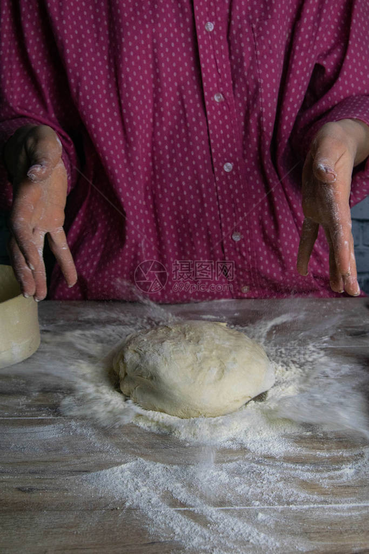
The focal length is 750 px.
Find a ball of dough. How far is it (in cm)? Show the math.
Pixel: (193, 368)
Opposite edges: (113, 367), (273, 371)
Apparent span = sqrt((273 - 113)^2 + (371 - 367)^2) = 160 px
True span: about 18.0 cm
Distance = focal length * true span / apparent span = 750 * 18.0 / 160 = 84.4 cm
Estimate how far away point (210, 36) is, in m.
1.08
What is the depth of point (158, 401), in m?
0.83
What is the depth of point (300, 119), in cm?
112.1
